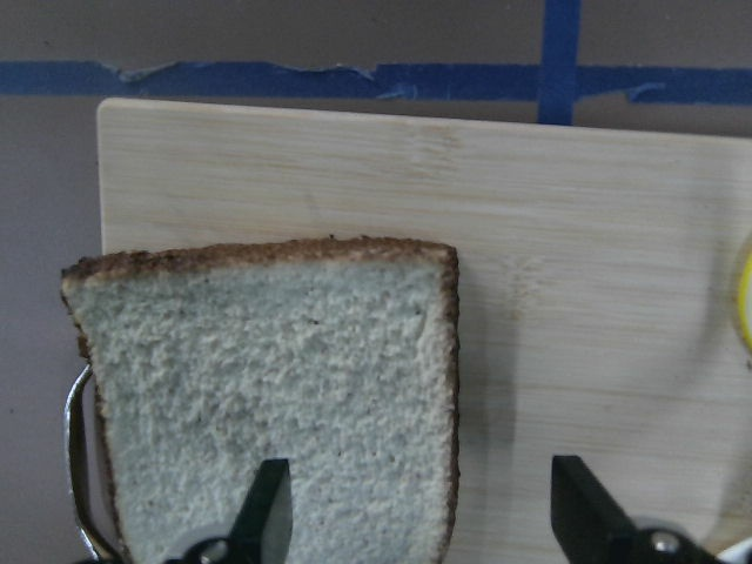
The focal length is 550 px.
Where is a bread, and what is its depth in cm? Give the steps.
Pixel: (307, 353)
Edges: (99, 400), (456, 400)
Apparent size = 456 - 99 = 357 px
Actual size ~ 9.9 cm
Depth = focal length * actual size / apparent size = 550 * 9.9 / 357 = 15.3 cm
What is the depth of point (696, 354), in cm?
15.6
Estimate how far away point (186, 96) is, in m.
0.158
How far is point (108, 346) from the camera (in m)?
0.149
